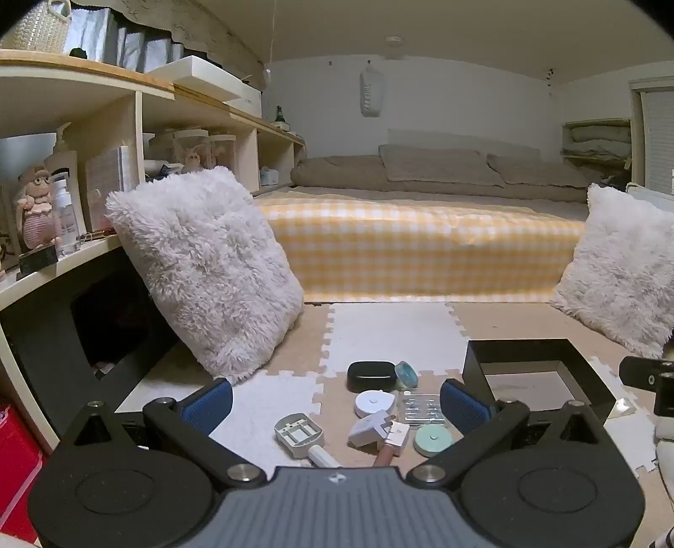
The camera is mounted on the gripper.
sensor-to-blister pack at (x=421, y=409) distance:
16.8 in.
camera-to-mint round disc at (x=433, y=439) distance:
14.1 in.
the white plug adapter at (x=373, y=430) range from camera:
13.9 in.
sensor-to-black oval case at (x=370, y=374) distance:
18.4 in.
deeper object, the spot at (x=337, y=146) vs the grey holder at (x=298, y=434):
The spot at (x=337, y=146).
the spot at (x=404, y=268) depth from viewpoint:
28.8 in.
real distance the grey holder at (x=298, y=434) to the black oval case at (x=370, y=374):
5.8 in.
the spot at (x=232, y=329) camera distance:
19.2 in.
